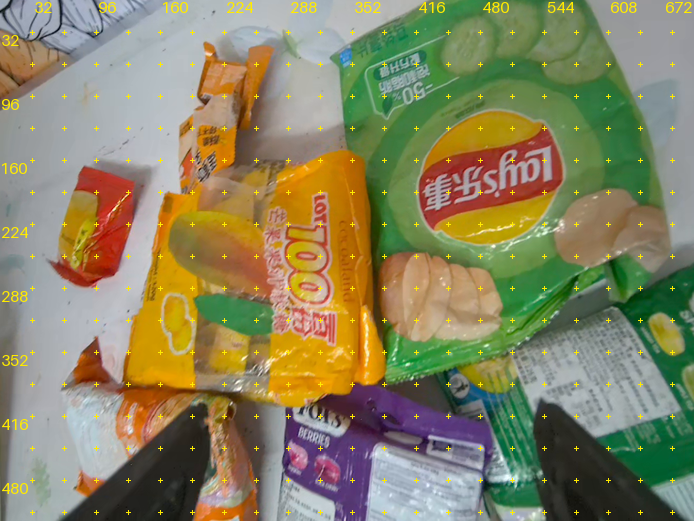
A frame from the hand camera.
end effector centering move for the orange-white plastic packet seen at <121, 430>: Left 0.145m, down 0.110m.
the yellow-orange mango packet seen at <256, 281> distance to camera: 0.209m.
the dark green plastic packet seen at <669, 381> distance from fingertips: 0.158m.
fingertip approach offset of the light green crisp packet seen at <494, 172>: 0.134m.
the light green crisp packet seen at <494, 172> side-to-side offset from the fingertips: Right 0.075m.
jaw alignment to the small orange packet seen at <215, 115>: Left 0.112m, up 0.034m.
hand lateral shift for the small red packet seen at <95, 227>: Left 0.232m.
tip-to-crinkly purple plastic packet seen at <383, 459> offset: Right 0.009m, down 0.106m, forward 0.057m.
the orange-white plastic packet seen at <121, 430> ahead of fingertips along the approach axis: 0.076m.
